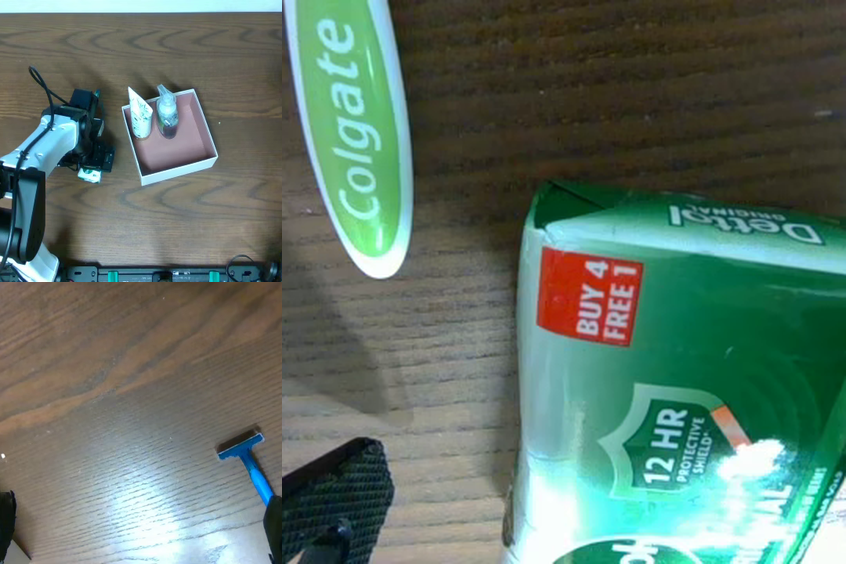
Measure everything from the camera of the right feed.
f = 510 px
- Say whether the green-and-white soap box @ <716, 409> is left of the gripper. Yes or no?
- No
